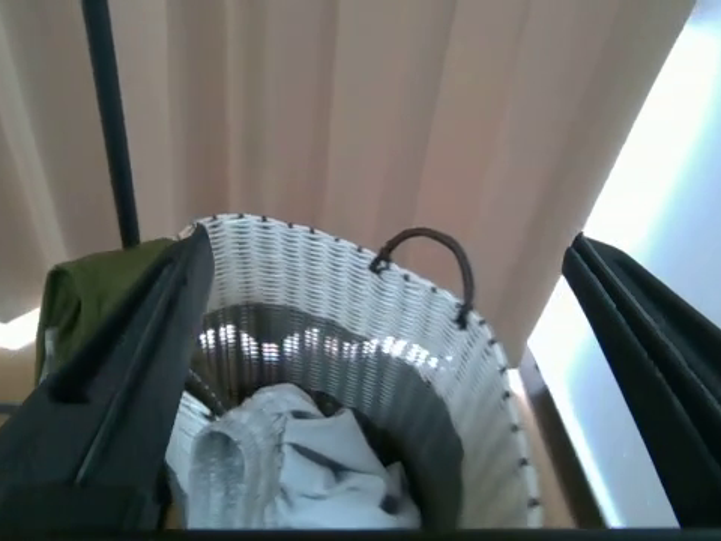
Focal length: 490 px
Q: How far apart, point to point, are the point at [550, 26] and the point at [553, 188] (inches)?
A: 10.4 in
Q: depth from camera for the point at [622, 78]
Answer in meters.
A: 0.745 m
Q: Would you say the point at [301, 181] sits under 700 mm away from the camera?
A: nope
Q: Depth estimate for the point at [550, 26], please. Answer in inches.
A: 29.5 in
